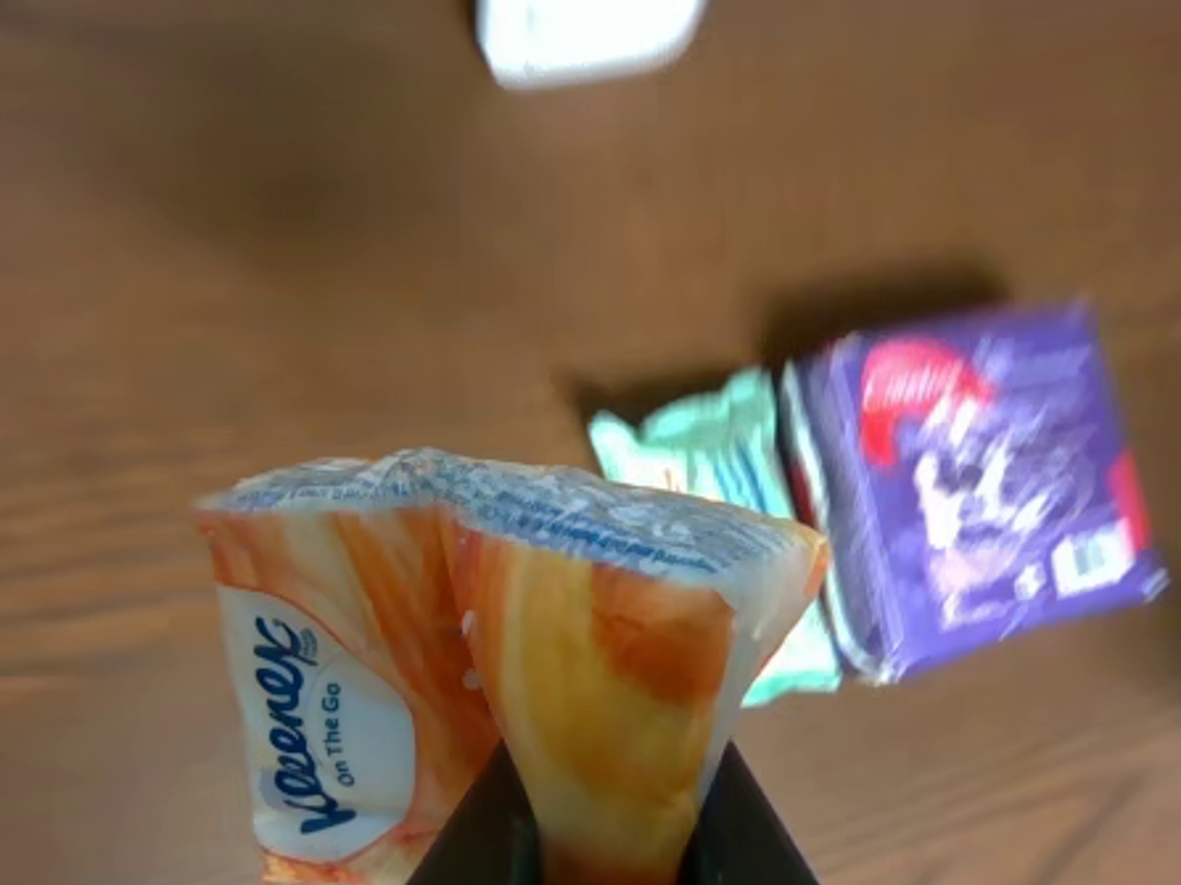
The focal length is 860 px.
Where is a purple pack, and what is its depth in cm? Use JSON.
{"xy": [970, 497], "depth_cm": 30.5}
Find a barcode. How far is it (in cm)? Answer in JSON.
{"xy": [1095, 553], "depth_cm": 32.1}
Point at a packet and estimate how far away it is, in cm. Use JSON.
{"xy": [701, 450], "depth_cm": 29.7}
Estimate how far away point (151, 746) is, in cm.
29.0
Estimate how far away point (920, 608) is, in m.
0.30
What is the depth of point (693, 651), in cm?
6.9
